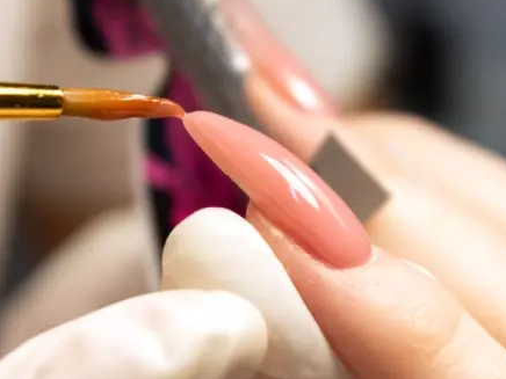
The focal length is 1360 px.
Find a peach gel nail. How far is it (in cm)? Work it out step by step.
Pixel: (283, 189)
Endpoints: (193, 113), (364, 261)
Size in pixels = √((364 − 193)² + (261 − 113)²) = 226 px
True size ≈ 2.3 cm
Depth = focal length × true size ÷ size in pixels = 1360 × 2.3 ÷ 226 = 13.8 cm
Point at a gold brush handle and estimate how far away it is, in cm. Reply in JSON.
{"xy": [0, 100], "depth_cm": 12.6}
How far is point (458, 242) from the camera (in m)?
0.174
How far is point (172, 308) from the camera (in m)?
0.125
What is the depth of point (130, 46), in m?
0.198
